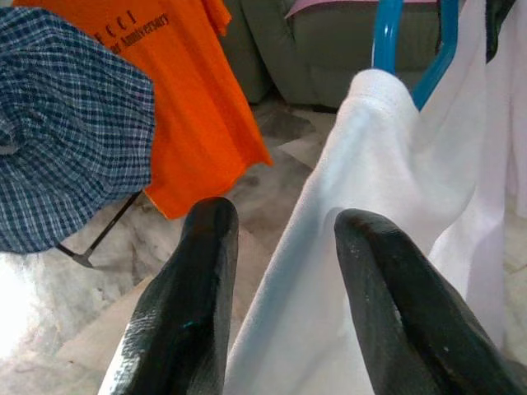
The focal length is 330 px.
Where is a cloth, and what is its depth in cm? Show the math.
Location: (77, 104)
Opposite edges: (77, 30), (77, 230)
Apparent span = 230 − 30 = 200 px
Actual span ≈ 37.1 cm
Distance from the camera = focal length × actual span / apparent span = 330 × 37.1 / 200 = 61.2 cm
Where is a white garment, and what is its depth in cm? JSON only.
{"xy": [401, 164], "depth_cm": 11.8}
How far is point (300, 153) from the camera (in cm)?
114.6
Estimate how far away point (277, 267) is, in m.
0.095
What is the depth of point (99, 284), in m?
1.011
